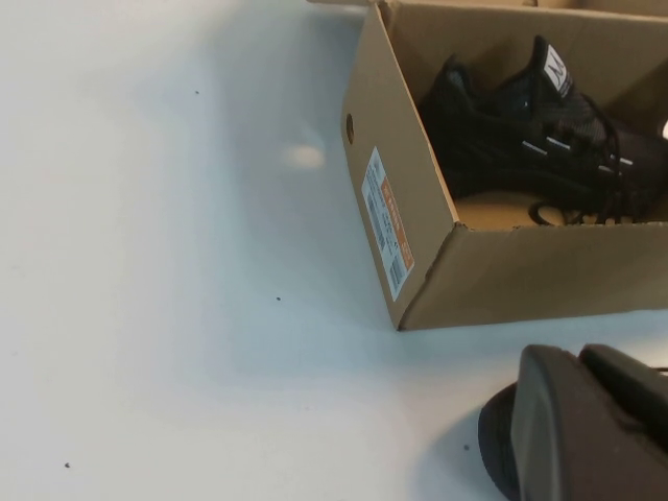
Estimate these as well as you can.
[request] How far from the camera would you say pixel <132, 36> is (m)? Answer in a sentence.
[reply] Seen from the camera, pixel <132, 36> lies at a depth of 0.577 meters.
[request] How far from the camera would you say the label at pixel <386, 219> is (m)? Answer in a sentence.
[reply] Seen from the camera, the label at pixel <386, 219> lies at a depth of 0.445 meters.
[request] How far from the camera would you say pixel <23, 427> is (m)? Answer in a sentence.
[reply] Seen from the camera, pixel <23, 427> lies at a depth of 0.368 meters.
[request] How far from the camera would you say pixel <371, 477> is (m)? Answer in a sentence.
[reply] Seen from the camera, pixel <371, 477> lies at a depth of 0.387 meters.
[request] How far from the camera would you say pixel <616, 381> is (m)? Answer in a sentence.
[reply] Seen from the camera, pixel <616, 381> lies at a depth of 0.096 meters.
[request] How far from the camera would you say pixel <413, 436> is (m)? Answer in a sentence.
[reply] Seen from the camera, pixel <413, 436> lies at a depth of 0.407 meters.
